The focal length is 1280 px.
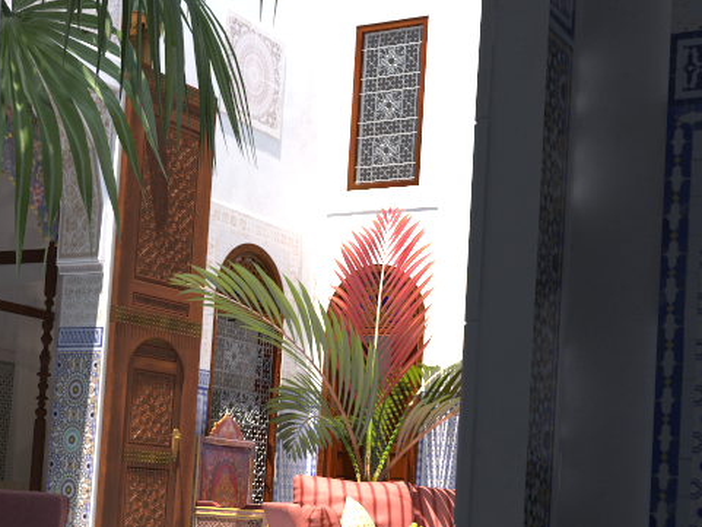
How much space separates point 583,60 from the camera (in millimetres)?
1749

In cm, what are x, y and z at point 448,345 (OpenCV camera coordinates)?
(53, 45, 695)

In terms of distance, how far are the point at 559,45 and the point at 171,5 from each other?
123 cm

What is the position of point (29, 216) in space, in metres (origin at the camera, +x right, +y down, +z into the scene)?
(-2.29, -0.32, 9.39)

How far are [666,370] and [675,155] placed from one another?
0.90ft

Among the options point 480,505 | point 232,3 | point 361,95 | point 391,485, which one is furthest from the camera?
point 361,95

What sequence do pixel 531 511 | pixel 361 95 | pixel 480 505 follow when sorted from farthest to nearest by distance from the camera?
pixel 361 95 → pixel 531 511 → pixel 480 505

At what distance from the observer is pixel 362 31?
25.0 feet

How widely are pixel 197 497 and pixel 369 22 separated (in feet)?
9.83

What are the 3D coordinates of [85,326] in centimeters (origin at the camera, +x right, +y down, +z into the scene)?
(-122, 29, 593)

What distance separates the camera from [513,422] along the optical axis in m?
1.38

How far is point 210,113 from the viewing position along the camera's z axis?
9.46 ft

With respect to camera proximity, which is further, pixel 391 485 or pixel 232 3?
pixel 232 3

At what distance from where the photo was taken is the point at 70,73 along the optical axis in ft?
13.2

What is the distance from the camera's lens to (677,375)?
1581 millimetres

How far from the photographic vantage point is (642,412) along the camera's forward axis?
1.61 meters

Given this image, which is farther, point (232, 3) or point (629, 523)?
point (232, 3)

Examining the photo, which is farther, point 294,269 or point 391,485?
point 294,269

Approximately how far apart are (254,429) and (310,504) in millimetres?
1403

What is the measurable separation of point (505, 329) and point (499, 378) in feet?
0.18

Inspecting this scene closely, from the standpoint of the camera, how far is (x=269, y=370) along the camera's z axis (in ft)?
23.3

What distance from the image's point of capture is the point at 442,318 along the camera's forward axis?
23.0 feet

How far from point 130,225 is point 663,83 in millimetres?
4520
